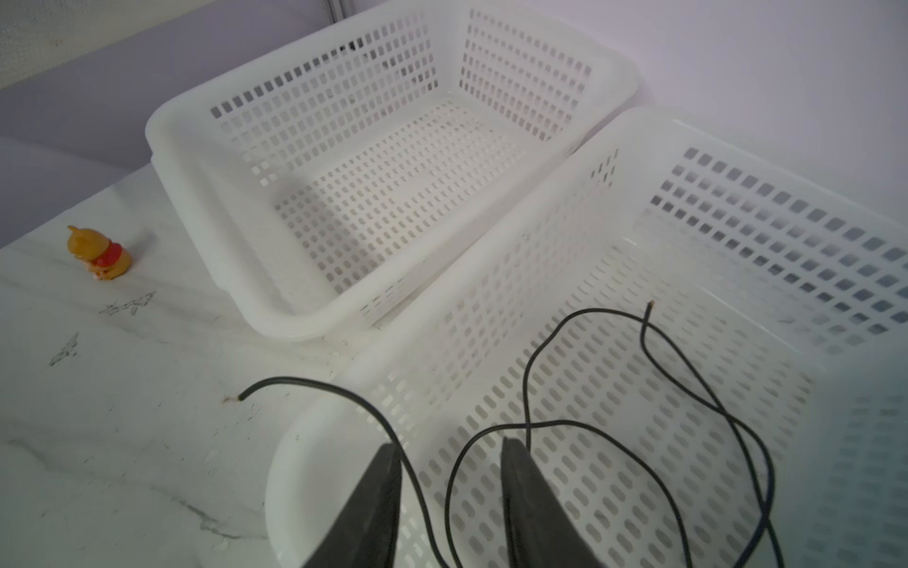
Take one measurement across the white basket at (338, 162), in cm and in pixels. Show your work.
Physical span ~ 35.3 cm
Opposite edges: (198, 249), (597, 44)
Span in the image = sqrt((597 - 198)**2 + (249 - 44)**2) = 449 px
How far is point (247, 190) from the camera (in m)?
0.319
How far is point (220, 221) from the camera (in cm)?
21.7
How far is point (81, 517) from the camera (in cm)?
21.8
